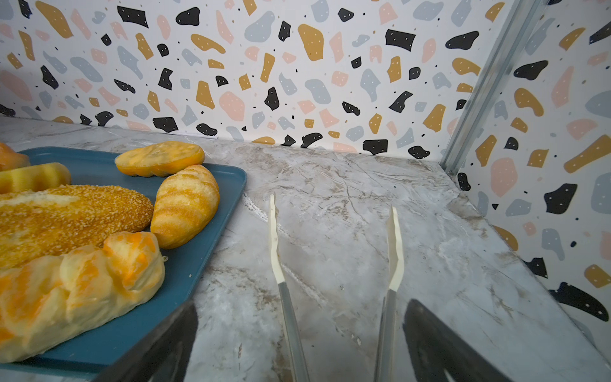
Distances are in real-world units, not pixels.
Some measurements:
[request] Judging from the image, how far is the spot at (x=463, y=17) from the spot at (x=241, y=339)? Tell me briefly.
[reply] About 54.7 cm apart.
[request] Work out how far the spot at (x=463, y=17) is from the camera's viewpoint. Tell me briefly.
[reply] Roughly 36.8 cm from the viewpoint.
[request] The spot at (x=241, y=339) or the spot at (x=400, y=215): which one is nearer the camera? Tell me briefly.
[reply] the spot at (x=241, y=339)
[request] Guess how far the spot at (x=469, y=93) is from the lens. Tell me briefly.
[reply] I'd say 42.6 cm.
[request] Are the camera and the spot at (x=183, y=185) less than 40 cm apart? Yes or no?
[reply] Yes.
